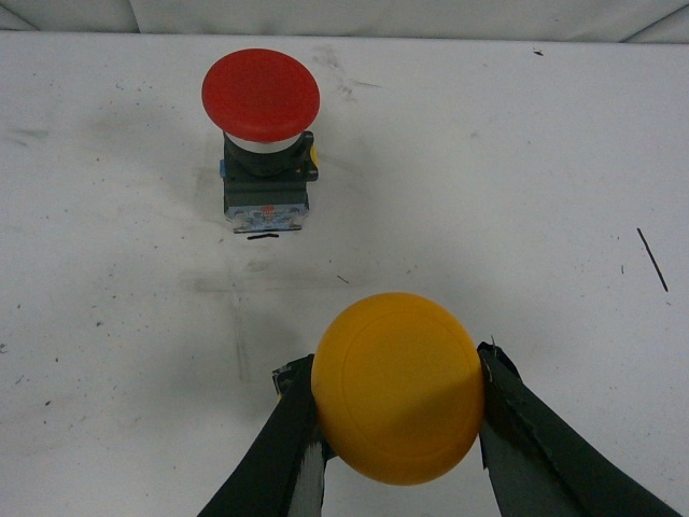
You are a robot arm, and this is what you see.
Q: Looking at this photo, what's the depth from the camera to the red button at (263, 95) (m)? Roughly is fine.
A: About 0.14 meters.
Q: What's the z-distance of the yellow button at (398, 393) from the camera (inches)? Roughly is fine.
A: About 3 inches.
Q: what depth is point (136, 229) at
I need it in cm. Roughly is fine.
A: About 20 centimeters.
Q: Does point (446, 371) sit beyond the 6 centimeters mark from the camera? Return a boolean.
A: True
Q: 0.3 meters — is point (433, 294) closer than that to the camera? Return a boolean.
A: True
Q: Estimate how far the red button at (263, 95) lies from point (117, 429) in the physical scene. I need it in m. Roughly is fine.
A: About 0.14 meters.
